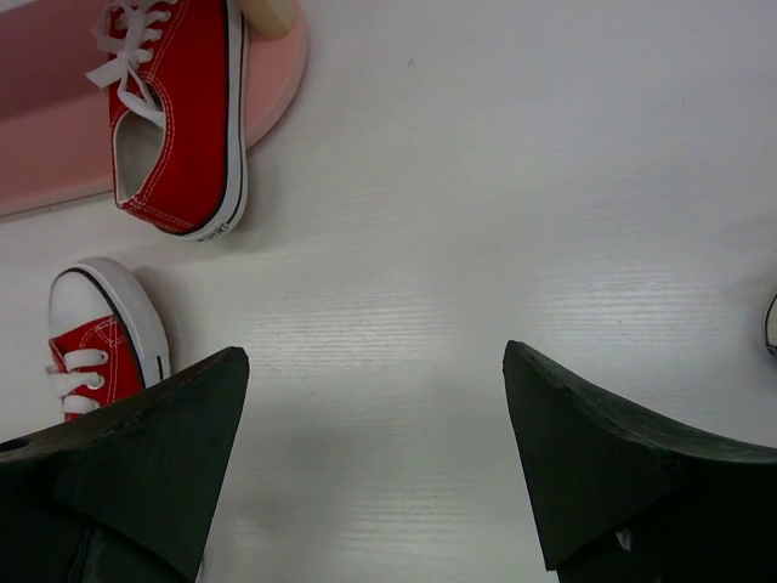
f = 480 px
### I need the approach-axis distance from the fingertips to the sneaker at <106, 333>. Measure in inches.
approximately 4.1 in

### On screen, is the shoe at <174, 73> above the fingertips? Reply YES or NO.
YES

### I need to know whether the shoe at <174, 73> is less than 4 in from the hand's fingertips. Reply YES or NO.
NO

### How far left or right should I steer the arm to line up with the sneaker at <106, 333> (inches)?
7.2 in to the left

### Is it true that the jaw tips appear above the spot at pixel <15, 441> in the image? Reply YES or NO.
YES

